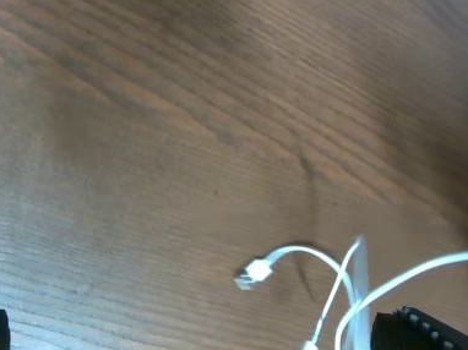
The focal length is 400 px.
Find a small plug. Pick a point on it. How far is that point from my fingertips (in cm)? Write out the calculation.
Where the fingertips would meet: at (190, 331), depth ≈ 9.5 cm
Small plug: at (257, 271), depth ≈ 33.4 cm
Forward = object depth - fingertip depth = 33.4 - 9.5 = 23.9 cm
Right of the fingertips ≈ 5.4 cm
Down from the fingertips ≈ 3.4 cm
Straight-line distance = √(forward² + right² + down²) = √(23.9² + 5.4² + 3.4²) = 24.7 cm
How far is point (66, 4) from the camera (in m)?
0.27
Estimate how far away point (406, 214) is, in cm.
39.0
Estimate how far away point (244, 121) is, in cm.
32.4
